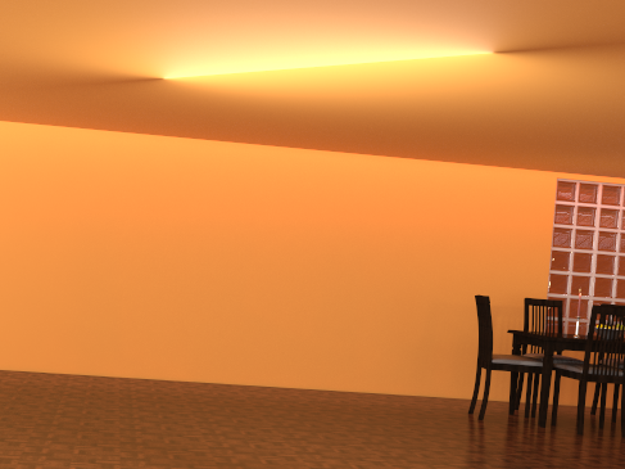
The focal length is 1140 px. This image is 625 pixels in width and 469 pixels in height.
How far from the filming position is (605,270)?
28.8 ft

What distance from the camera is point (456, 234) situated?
338 inches

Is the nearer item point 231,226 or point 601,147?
point 601,147

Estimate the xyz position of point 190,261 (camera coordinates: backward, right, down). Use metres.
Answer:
(-8.24, -0.89, 0.20)

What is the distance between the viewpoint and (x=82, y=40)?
4.50 meters

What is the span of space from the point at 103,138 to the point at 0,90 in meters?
2.03

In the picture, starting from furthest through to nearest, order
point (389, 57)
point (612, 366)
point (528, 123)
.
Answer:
1. point (612, 366)
2. point (528, 123)
3. point (389, 57)

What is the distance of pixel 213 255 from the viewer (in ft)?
27.1

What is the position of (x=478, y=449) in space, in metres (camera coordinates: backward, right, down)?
(-6.05, 0.88, 1.14)

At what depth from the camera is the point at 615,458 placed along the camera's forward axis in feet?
20.1

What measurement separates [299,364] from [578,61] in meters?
4.57

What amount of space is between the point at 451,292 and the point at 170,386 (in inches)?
88.3

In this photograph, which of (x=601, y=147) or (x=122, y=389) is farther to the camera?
(x=122, y=389)

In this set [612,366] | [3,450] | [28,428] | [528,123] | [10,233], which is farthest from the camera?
[10,233]

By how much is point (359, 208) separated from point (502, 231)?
3.63ft

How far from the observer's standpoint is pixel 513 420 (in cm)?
744

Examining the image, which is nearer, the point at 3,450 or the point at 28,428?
the point at 3,450

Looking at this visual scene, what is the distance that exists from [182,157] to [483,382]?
2.81 m

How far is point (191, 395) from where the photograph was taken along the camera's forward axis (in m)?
7.41

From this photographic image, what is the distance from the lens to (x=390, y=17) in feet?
12.2

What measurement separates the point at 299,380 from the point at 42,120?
8.69 feet

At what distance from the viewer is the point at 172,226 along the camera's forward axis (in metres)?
8.22

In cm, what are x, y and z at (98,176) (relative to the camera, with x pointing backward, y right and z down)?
(-813, -154, -41)
